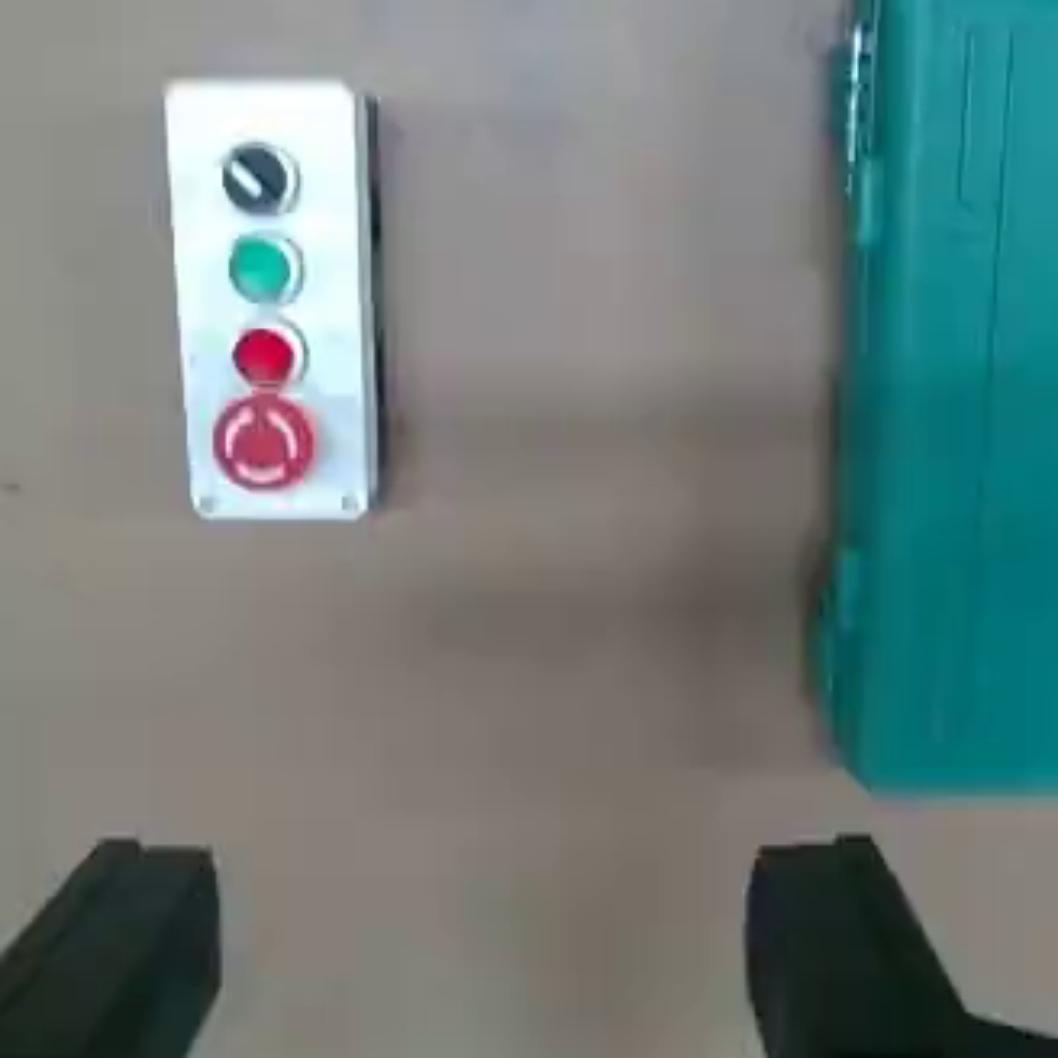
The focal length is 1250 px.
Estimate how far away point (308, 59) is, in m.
0.53
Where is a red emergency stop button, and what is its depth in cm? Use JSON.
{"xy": [262, 440], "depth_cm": 48.0}
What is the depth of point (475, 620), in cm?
58.7
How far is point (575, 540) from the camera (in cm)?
57.8
